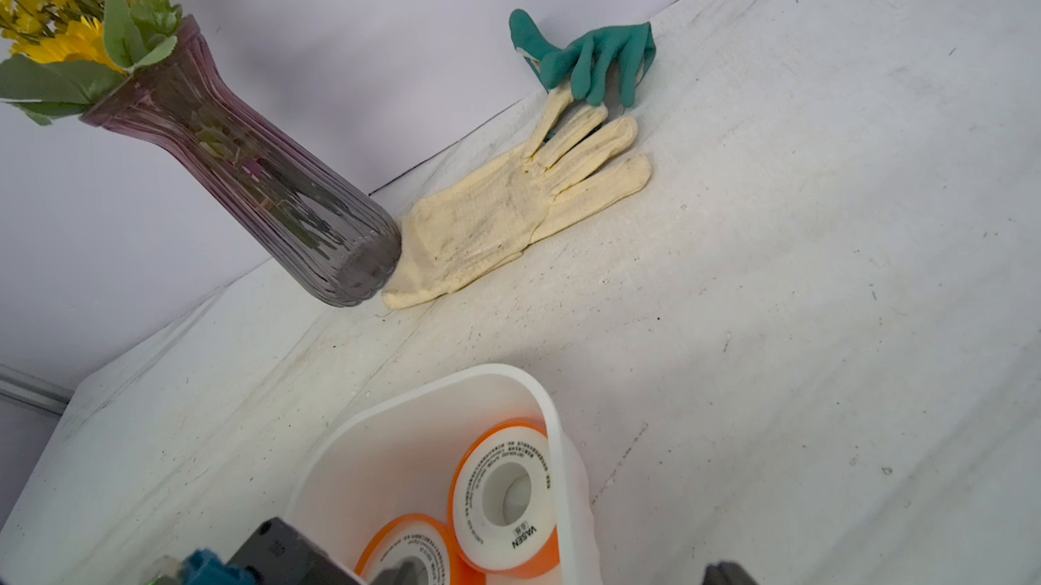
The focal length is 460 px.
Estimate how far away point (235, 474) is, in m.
0.399
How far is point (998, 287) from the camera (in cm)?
21.3
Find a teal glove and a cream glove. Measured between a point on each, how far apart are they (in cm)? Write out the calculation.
Teal glove: pixel (624, 43), depth ≈ 39.1 cm
Cream glove: pixel (468, 229), depth ≈ 41.9 cm
Offset across the image ≈ 19.7 cm
Depth offset = 41.9 − 39.1 = 2.8 cm
Total distance = √(offset across the image² + depth offset²) = √(19.7² + 2.8²) = 19.9 cm
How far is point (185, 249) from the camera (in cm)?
56.2
